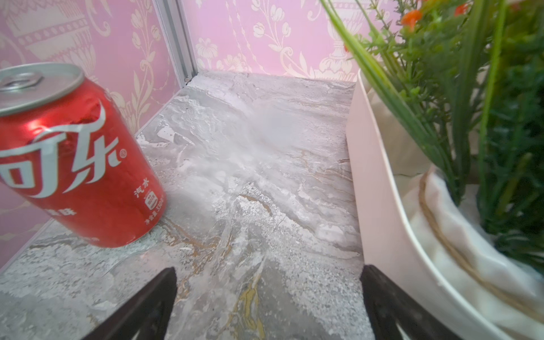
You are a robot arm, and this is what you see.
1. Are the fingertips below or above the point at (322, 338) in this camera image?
above
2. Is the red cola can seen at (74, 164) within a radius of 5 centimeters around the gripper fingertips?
no
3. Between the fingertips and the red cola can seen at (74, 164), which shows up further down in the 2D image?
the fingertips
